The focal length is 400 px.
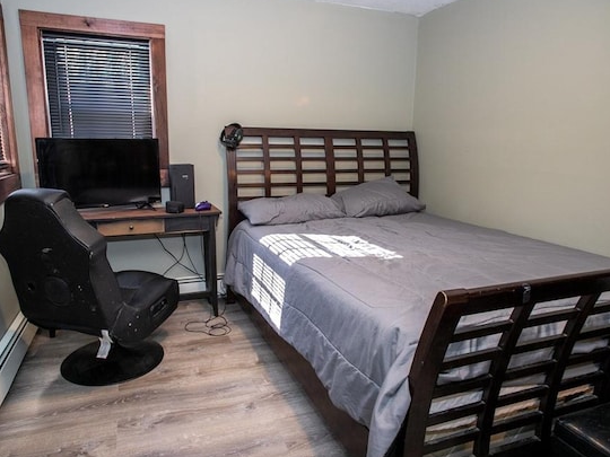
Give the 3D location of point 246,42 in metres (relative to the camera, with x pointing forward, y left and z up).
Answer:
(3.18, 0.47, 1.49)

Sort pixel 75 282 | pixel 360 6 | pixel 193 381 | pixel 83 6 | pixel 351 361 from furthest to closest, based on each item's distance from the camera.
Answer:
1. pixel 360 6
2. pixel 83 6
3. pixel 193 381
4. pixel 75 282
5. pixel 351 361

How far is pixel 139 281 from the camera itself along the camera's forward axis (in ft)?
7.87

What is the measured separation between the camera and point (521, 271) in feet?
6.50

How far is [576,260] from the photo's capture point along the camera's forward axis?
2.18 meters

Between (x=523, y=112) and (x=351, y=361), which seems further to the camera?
(x=523, y=112)

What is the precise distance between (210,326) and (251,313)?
318 millimetres

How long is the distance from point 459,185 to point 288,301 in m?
2.04

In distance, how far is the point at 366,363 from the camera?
1.42 meters

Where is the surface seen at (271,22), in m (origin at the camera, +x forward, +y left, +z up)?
(3.22, 0.27, 1.66)

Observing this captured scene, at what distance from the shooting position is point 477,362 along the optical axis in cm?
125

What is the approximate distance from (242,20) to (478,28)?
181 centimetres

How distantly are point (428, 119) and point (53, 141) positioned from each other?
302 cm

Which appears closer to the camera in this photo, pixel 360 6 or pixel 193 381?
pixel 193 381

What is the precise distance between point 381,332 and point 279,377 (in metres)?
1.11

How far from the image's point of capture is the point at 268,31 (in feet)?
10.6

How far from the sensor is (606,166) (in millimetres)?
2340

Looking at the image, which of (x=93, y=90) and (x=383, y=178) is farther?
(x=383, y=178)

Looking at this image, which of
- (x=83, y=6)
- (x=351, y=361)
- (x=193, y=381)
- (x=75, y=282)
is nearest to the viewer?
(x=351, y=361)

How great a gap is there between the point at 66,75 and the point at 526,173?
3.28m

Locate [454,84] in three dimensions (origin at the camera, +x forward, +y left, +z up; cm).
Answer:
(337, -123, 119)

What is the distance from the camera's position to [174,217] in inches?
108

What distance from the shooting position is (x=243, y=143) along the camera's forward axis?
3.24 m
